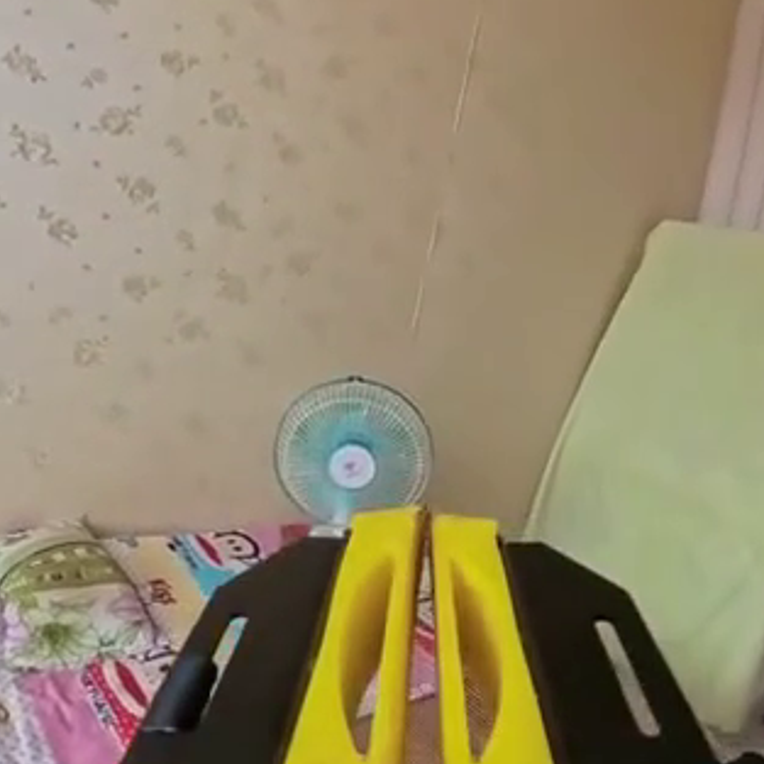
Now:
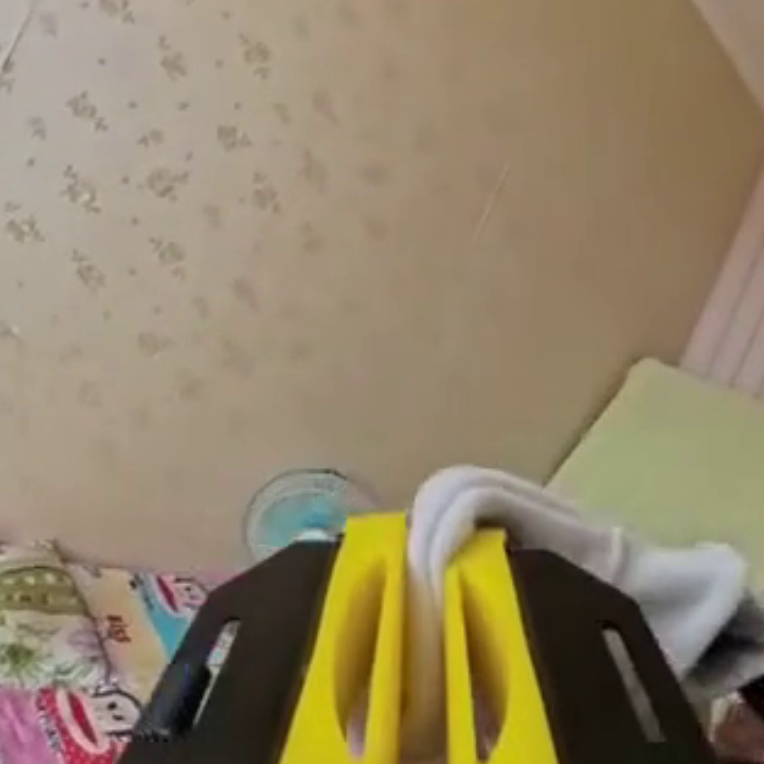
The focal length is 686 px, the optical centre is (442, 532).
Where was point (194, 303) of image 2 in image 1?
[173, 238]
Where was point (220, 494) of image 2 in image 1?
[245, 432]
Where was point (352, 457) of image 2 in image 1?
[377, 364]
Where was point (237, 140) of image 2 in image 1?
[182, 62]
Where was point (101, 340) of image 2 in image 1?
[85, 295]
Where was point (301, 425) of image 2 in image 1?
[315, 345]
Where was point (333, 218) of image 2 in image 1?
[301, 122]
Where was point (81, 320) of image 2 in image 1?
[60, 279]
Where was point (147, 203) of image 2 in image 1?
[105, 144]
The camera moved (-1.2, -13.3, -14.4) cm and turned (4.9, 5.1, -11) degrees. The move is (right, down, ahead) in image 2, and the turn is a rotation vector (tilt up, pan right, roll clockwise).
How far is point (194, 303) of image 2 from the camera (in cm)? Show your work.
Same point in image 1: (173, 238)
Lens distortion: too large to triangulate
Depth ≈ 176.6 cm
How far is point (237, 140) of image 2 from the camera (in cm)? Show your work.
Same point in image 1: (182, 62)
Lens distortion: too large to triangulate
Depth ≈ 162.3 cm
